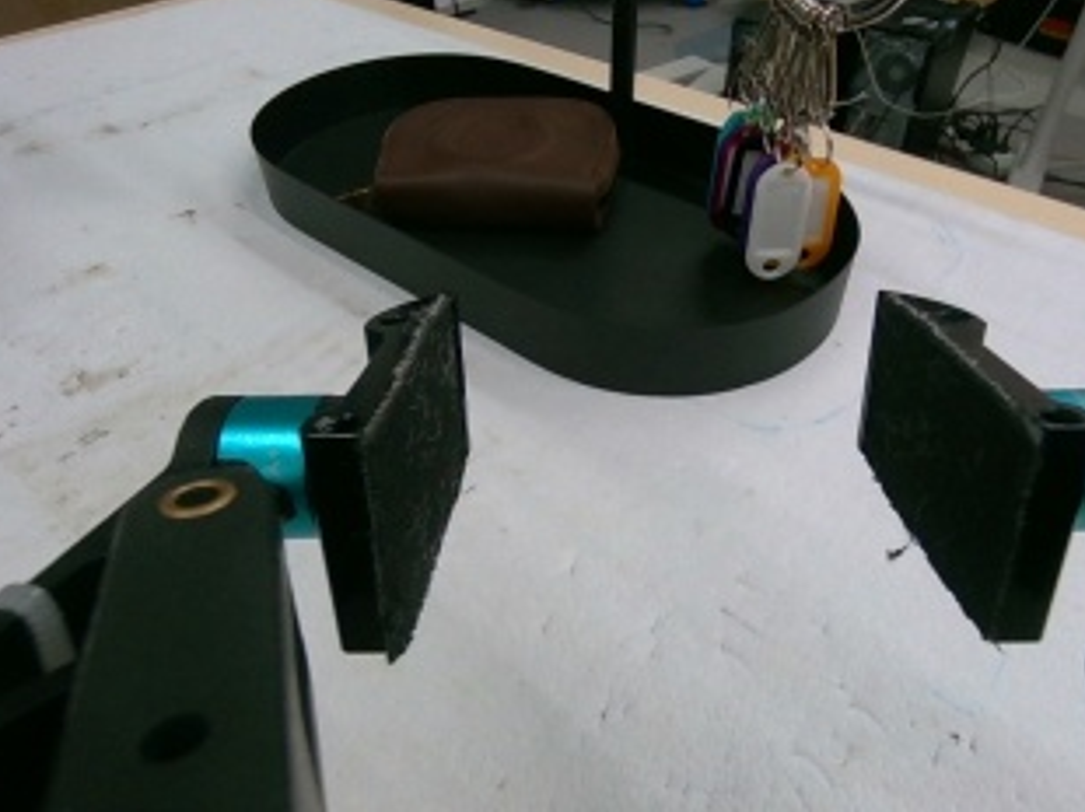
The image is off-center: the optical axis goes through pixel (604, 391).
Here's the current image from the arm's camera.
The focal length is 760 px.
Locate the brown pouch in 3D relative to the camera. Output x, y, z in cm, where the axes are x right, y up, z backward.

(-4.8, 9.9, -33.2)

